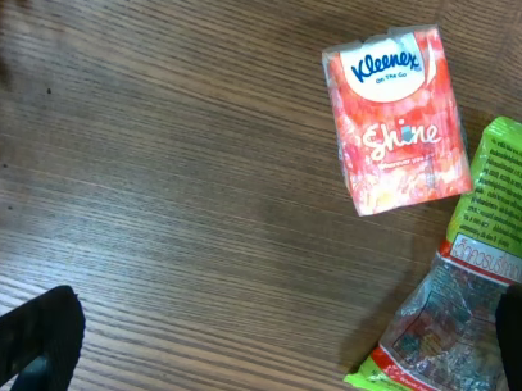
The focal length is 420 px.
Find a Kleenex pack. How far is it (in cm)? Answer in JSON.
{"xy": [396, 117], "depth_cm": 17.6}
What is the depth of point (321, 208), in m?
0.22
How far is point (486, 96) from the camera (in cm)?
20.9
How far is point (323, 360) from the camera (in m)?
0.24
